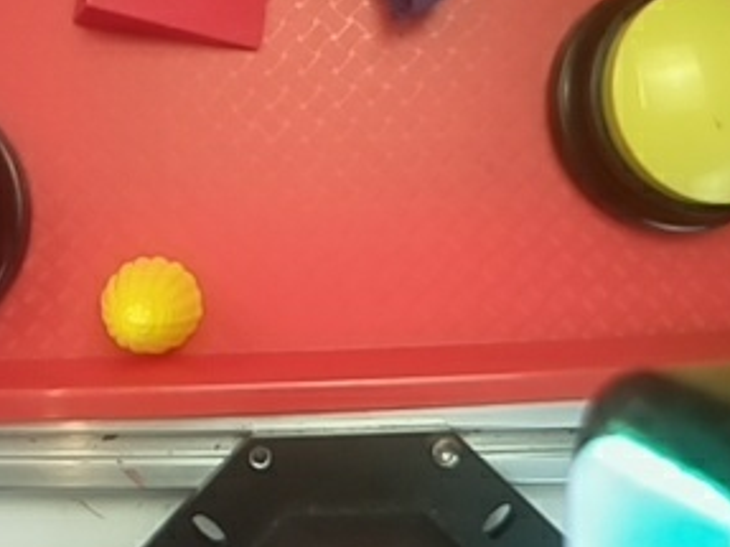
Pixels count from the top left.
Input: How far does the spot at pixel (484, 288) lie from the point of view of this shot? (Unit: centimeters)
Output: 29.1 cm
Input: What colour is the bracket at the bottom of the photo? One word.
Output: Black
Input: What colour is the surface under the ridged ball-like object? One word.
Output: Red
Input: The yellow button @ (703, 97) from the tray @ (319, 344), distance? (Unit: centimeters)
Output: 14.4 cm
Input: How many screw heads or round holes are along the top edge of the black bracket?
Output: Two
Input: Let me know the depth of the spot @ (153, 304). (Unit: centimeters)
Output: 25.7 cm
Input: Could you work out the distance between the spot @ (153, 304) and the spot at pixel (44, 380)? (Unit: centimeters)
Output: 4.8 cm
